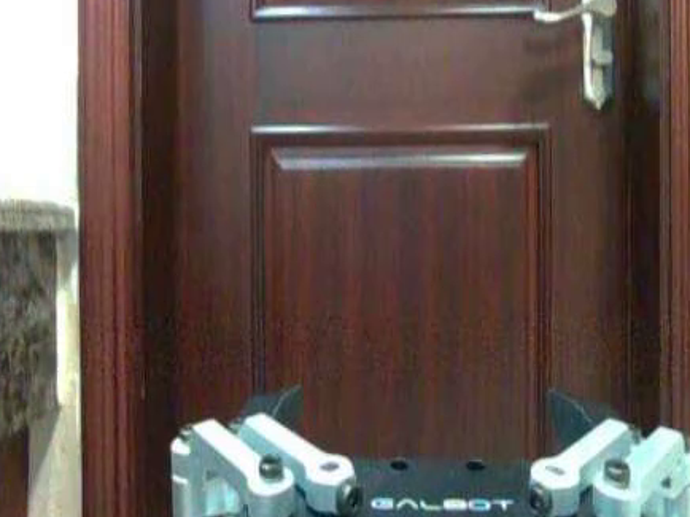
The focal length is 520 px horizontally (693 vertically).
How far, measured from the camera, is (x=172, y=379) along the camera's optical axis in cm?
75.1

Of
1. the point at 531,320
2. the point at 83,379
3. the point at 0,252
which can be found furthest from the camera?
the point at 531,320

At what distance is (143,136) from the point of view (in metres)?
0.682

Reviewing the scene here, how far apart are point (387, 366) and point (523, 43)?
39.8 centimetres

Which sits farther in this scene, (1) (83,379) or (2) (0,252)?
(1) (83,379)

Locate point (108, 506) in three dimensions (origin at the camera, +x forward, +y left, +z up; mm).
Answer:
(651, 278, -220)

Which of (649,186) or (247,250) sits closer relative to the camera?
(649,186)

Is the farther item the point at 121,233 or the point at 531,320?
the point at 531,320

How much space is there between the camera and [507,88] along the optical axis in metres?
0.715

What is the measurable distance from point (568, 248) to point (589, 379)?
14.1 cm

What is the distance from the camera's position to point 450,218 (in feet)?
2.384

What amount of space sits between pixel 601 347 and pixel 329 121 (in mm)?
456

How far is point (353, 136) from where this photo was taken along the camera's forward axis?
74.1cm

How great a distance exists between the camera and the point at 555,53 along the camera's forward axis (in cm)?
70.5

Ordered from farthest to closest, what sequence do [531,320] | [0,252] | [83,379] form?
[531,320] → [83,379] → [0,252]

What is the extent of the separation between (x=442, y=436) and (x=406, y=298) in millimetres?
156

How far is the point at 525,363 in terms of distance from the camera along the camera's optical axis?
28.17 inches

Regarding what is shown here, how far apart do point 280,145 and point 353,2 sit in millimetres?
188

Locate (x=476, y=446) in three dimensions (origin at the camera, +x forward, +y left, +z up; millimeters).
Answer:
(721, -185, -198)

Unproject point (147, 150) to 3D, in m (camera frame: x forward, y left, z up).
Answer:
(0.686, 0.252, 0.105)

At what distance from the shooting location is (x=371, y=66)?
73.7cm

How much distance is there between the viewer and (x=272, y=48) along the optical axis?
2.469ft

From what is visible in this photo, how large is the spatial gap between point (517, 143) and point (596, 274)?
0.179m
